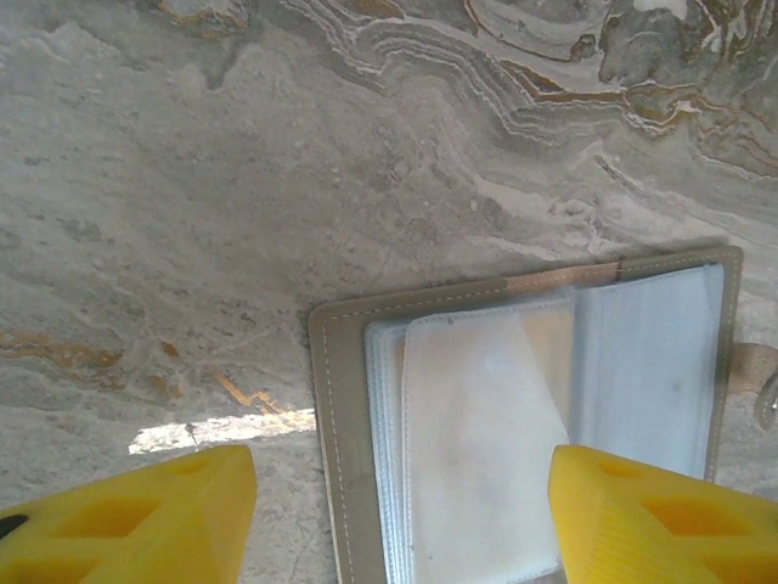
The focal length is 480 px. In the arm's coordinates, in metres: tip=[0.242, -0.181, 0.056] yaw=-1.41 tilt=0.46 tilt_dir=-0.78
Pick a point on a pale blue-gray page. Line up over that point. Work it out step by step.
Pale blue-gray page: at (486, 413)
Spot straight below the gripper: (343, 391)
Error right in the image: about 0.044 m
Error up in the image: about -0.012 m
Image right, in the arm's axes = (cos(yaw), sin(yaw)) = (cos(-1.41), sin(-1.41)) = (0.160, -0.987)
Image up, in the arm's axes = (-sin(yaw), cos(yaw)) = (0.987, 0.160)
Move = error right * image right + error up * image up = 0.044 * (0.160, -0.987) + (-0.012) * (0.987, 0.160) = (-0.005, -0.045) m
Target = tip + move = (0.242, -0.181) + (-0.005, -0.045) = (0.237, -0.226) m
Length of the move = sqrt((-0.005)^2 + (-0.045)^2) = 0.045 m
Lined up already (within 0.02 m)? 0.045 >= 0.02, so no
